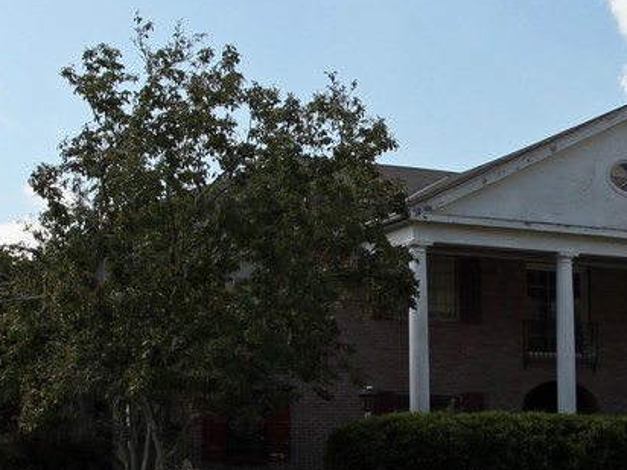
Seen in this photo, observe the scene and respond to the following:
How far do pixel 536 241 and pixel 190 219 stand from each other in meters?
10.3

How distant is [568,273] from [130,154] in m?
11.9

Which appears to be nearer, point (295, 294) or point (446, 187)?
point (295, 294)

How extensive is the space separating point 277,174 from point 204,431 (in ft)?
29.6

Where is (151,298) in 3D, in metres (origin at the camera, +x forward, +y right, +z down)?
(18.18, -2.12, 0.86)

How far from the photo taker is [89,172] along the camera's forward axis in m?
19.4

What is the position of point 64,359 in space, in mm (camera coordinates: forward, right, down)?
(18512, -3305, 1687)

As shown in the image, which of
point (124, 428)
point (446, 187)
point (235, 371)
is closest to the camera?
point (235, 371)

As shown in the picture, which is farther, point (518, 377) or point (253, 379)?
point (518, 377)

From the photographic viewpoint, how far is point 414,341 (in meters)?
25.6

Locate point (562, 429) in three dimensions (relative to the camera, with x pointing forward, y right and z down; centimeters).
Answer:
(2425, 456, 358)

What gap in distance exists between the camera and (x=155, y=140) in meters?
19.2

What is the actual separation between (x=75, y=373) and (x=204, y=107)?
4.07m

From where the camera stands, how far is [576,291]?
30.6 m

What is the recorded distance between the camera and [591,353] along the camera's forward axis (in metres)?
30.1

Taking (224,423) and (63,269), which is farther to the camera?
(224,423)

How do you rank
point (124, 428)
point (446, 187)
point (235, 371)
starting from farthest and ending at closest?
1. point (446, 187)
2. point (124, 428)
3. point (235, 371)

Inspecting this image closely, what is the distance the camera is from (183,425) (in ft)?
67.6

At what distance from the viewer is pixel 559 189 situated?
27.4 metres

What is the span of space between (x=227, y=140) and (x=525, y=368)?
12.1 m

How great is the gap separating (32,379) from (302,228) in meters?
4.24

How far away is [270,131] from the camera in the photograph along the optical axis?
20.0 m

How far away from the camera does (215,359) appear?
17983 millimetres
